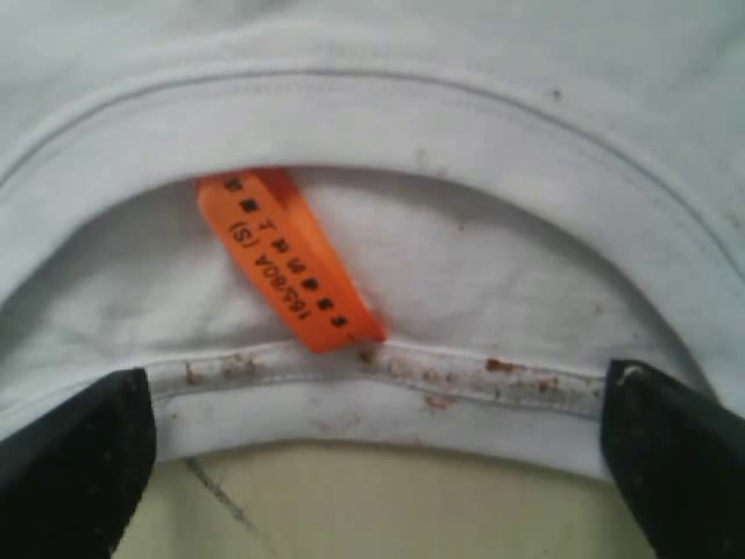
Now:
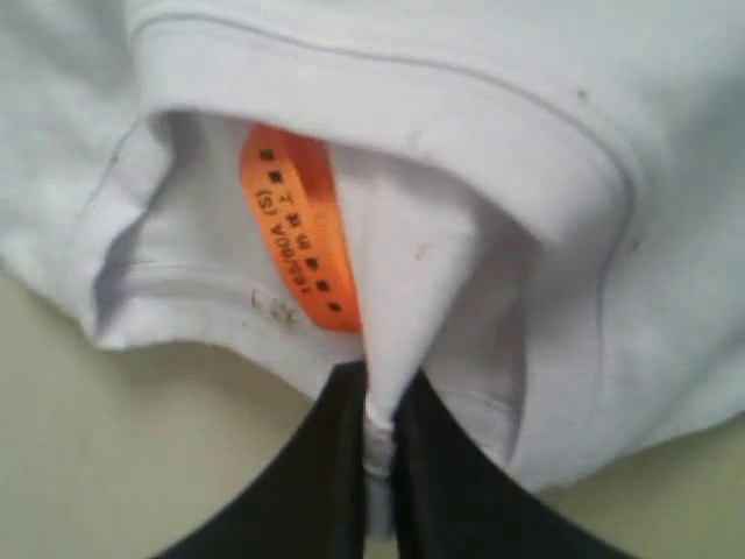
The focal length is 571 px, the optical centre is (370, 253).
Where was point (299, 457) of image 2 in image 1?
on the gripper
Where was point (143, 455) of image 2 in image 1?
out of view
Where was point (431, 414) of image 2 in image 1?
on the gripper
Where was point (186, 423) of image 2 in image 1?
out of view
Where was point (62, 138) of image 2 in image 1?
out of view
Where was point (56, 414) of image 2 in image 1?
out of view
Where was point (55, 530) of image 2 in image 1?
out of view
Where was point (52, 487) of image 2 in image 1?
out of view
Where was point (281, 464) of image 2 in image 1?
on the gripper
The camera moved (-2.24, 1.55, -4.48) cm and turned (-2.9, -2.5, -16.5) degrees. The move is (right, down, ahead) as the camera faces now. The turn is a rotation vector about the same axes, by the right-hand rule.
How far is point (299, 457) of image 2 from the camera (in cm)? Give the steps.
Same point in image 1: it moves with the camera, so can't triangulate
Depth by eye ≈ 8.1 cm
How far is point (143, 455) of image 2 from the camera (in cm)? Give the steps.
Same point in image 1: out of view, so can't triangulate
Depth by eye ≈ 22.4 cm
